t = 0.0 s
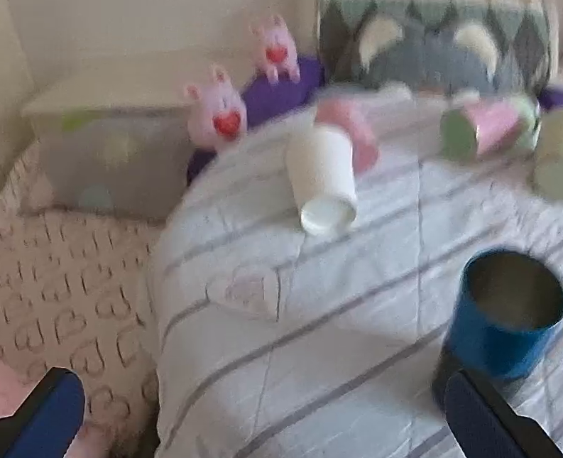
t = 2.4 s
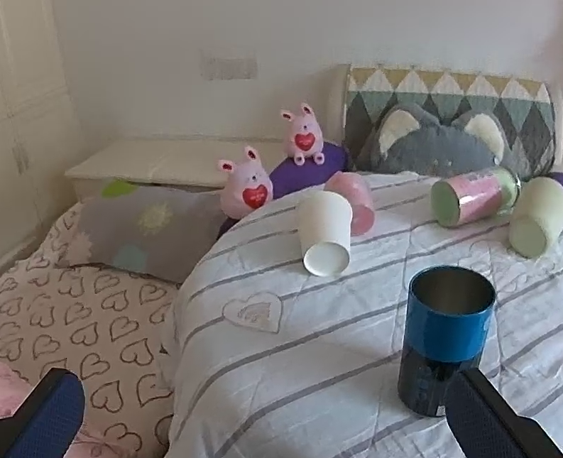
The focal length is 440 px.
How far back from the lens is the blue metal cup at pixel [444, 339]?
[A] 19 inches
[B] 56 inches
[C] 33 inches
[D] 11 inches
D
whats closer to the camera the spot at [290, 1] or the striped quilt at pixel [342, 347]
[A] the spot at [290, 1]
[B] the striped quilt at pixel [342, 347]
B
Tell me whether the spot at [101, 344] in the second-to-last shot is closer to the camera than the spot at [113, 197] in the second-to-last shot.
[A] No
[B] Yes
B
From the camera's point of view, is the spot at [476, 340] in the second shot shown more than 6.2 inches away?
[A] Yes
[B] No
A
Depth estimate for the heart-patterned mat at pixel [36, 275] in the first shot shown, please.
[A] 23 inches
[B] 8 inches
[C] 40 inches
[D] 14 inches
C
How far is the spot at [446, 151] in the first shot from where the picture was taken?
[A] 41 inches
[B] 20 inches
B
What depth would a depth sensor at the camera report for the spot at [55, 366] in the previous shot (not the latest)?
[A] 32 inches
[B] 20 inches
A
